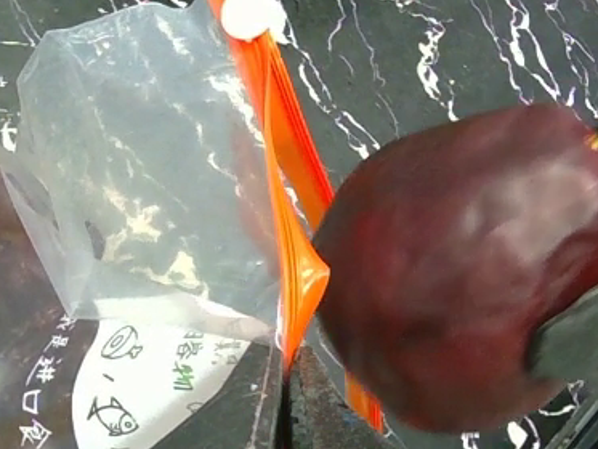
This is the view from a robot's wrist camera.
less depth (the spot at x=250, y=368 vs the spot at x=347, y=332): The spot at x=250, y=368
the spot at x=411, y=8 depth value: 0.520 meters
Euclidean the spot at x=411, y=8–the spot at x=411, y=358: 0.411 meters
the spot at x=441, y=289 to the spot at x=347, y=332 straight line: 0.027 meters
which farther the spot at x=484, y=32 or the spot at x=441, y=289: The spot at x=484, y=32
